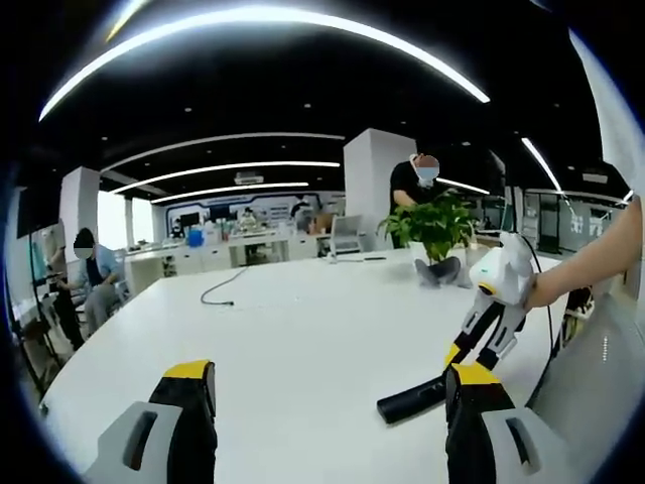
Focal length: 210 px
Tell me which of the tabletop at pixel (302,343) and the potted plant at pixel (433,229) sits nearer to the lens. The tabletop.
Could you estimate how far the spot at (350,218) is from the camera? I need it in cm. Approximately 296.1 centimetres.
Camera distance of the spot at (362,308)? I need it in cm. Approximately 53.6 centimetres.
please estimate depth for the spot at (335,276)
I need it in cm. Approximately 84.3 centimetres.
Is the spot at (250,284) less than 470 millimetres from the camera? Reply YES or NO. NO.
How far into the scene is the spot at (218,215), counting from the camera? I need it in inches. Approximately 191.6 inches.
